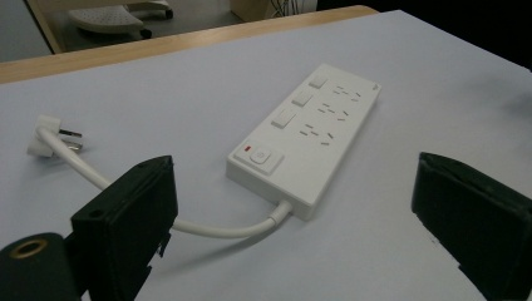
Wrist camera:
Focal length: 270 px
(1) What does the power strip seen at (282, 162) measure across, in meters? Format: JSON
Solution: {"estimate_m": 0.083}
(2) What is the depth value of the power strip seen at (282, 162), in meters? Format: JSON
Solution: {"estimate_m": 0.239}
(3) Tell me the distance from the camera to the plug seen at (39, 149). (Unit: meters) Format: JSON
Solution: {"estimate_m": 0.225}
